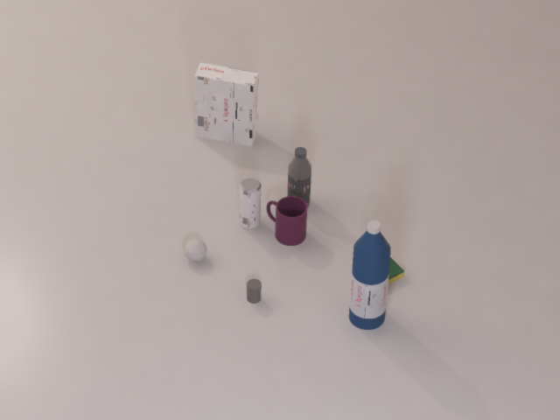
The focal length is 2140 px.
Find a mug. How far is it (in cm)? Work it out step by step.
Location: (290, 220)
Edge pixels: (286, 197), (286, 245)
Span in the image = 245 - 197 = 48 px
True span ≈ 12.0 cm
Depth = focal length · true span / span in the image = 2140 · 12.0 / 48 = 535.0 cm
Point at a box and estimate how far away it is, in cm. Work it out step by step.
Location: (226, 104)
Edge pixels: (195, 103), (257, 105)
Span in the image = √((257 - 195)² + (105 - 103)²) = 62 px
True span ≈ 16.4 cm
Depth = focal length · true span / span in the image = 2140 · 16.4 / 62 = 566.1 cm
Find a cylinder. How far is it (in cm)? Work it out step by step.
Location: (254, 290)
Edge pixels: (254, 279), (254, 303)
Span in the image = 303 - 279 = 24 px
True span ≈ 5.9 cm
Depth = focal length · true span / span in the image = 2140 · 5.9 / 24 = 526.1 cm
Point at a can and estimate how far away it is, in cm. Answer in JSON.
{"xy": [250, 203], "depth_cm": 533.9}
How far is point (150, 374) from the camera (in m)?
5.043
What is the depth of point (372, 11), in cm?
605.3
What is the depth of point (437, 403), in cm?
499.9
